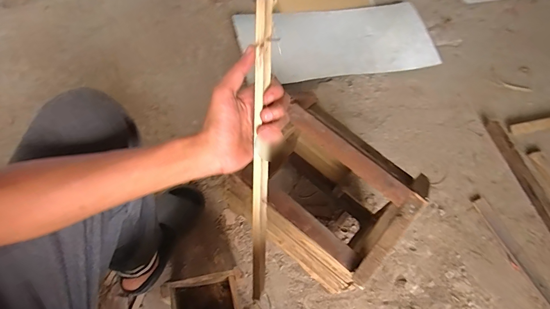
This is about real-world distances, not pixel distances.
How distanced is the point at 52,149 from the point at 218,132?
0.17 metres

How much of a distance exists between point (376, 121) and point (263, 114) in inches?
25.83

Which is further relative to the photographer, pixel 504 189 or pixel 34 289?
pixel 504 189

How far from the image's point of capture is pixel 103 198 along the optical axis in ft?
1.02

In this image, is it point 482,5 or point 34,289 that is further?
point 482,5

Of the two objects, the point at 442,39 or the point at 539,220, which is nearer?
the point at 539,220

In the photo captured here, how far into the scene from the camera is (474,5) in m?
1.22

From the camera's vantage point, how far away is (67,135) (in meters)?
0.33

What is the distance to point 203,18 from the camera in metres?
1.09

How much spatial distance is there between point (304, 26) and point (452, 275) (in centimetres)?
78.2

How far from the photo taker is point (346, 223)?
808 mm

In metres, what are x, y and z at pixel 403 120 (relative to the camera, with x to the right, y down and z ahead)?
(0.365, -0.098, 0.945)

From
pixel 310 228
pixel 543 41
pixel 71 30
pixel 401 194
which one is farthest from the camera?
pixel 543 41

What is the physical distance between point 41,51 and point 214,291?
884mm

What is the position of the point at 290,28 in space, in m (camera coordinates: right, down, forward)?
(0.048, -0.390, 1.005)

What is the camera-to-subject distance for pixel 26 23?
1018 mm

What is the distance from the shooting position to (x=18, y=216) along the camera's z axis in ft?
0.92

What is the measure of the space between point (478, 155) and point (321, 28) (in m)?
0.58

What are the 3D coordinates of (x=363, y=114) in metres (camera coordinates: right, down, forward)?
(0.252, -0.113, 0.943)

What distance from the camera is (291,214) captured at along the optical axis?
54.4 cm

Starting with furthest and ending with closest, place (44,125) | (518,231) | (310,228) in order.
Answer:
(518,231), (310,228), (44,125)

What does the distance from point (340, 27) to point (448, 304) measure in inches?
31.83

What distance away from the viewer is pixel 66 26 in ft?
3.36
